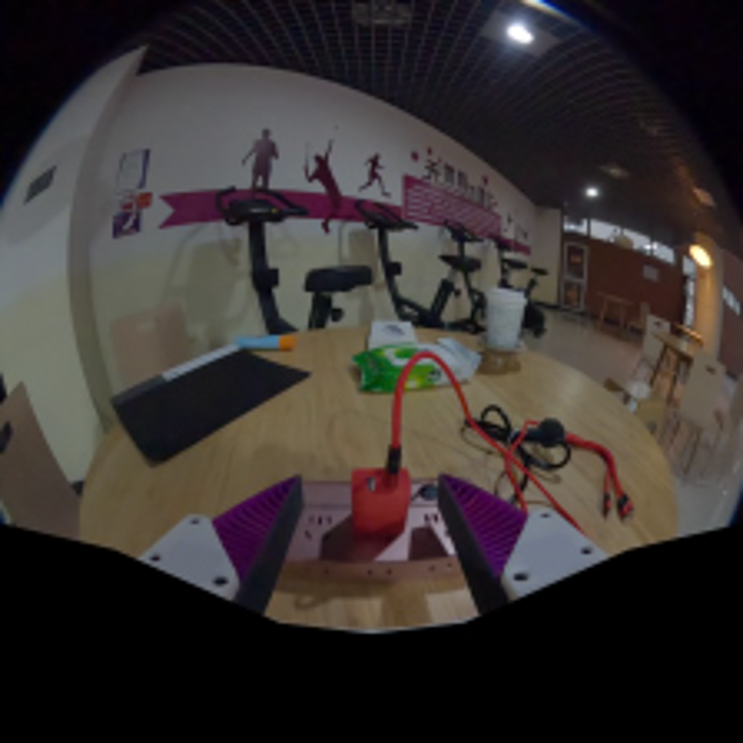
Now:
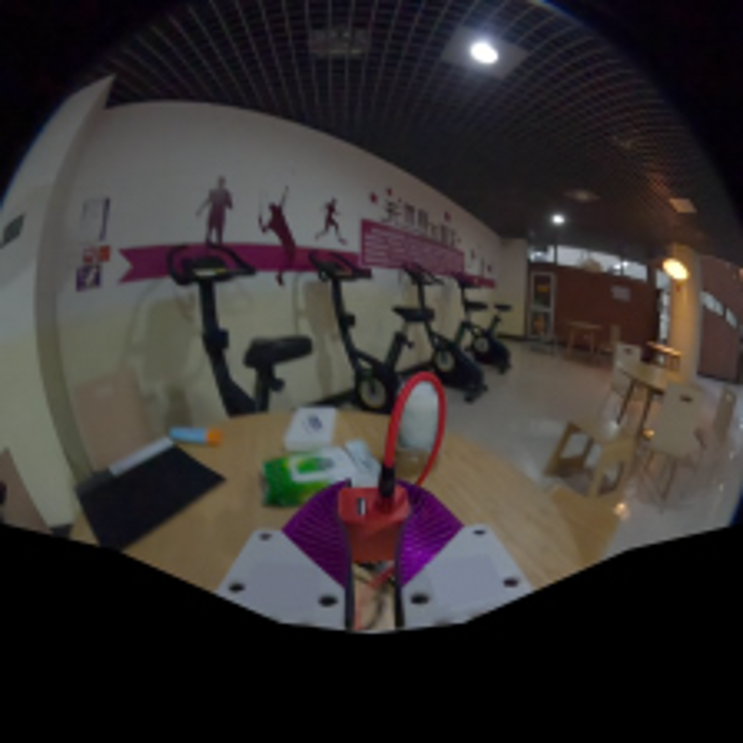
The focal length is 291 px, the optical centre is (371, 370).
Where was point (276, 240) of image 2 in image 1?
[322, 189]
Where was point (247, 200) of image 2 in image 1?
[292, 151]
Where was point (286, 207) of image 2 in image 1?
[332, 159]
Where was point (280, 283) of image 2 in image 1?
[326, 230]
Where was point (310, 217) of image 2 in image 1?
[354, 169]
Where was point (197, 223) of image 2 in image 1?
[242, 171]
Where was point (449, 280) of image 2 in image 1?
[487, 240]
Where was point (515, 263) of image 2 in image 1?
[550, 232]
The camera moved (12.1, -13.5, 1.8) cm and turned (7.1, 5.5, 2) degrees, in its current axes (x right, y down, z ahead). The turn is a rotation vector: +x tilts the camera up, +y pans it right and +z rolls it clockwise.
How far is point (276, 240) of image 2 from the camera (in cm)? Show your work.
Same point in image 1: (322, 189)
Lens distortion: too large to triangulate
Estimated depth ≈ 202.9 cm
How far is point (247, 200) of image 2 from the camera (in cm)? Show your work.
Same point in image 1: (292, 151)
Lens distortion: too large to triangulate
Estimated depth ≈ 174.3 cm
